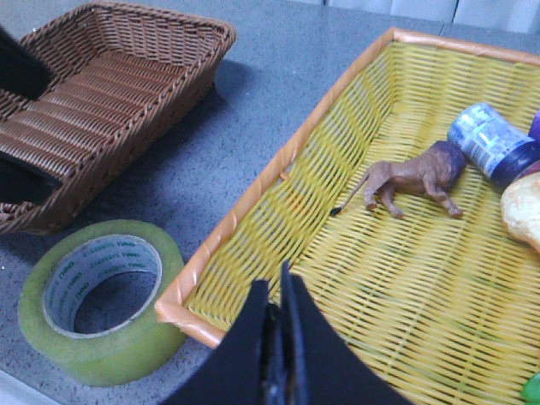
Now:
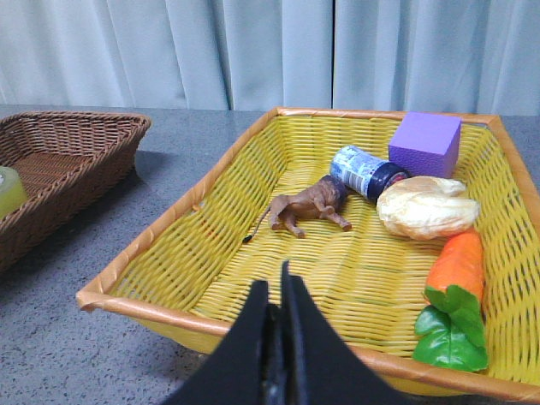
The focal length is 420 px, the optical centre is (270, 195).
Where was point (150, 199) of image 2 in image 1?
[230, 132]
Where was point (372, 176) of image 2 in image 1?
[505, 158]
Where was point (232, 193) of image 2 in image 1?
[325, 150]
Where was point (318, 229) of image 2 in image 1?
[420, 210]
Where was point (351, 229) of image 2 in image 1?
[461, 217]
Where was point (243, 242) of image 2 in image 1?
[331, 214]
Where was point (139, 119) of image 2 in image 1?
[223, 29]
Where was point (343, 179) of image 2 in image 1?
[463, 147]
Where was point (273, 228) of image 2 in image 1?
[368, 206]
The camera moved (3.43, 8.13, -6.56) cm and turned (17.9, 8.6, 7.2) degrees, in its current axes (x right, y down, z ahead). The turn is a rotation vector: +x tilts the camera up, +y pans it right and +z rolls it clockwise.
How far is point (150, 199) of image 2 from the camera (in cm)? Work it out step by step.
In image 1: (230, 132)
Lens distortion: small
Corrected for the turn = (230, 132) rotated by (-17.9, -8.6, -7.2) degrees = (165, 274)
Shift in y = 274 - 199 = 75 px
Pixels from centre = 274 - 195 = 79 px
Depth = (focal length × move down - pixels from centre × move ahead) / shift = (420 × 8.13 - 79 × (-6.56)) / 75 = (3414.6 - (-518.24)) / 75 = 3932.84 / 75 = 52.4 cm
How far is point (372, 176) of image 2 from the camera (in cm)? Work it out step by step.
In image 1: (505, 158)
Lens distortion: small
Corrected for the turn = (505, 158) rotated by (-17.9, -8.6, -7.2) degrees = (432, 265)
Shift in y = 265 - 176 = 89 px
Pixels from centre = 265 - 195 = 70 px
Depth = (focal length × move down - pixels from centre × move ahead) / shift = (420 × 8.13 - 70 × (-6.56)) / 89 = (3414.6 - (-459.2)) / 89 = 3873.8 / 89 = 43.5 cm
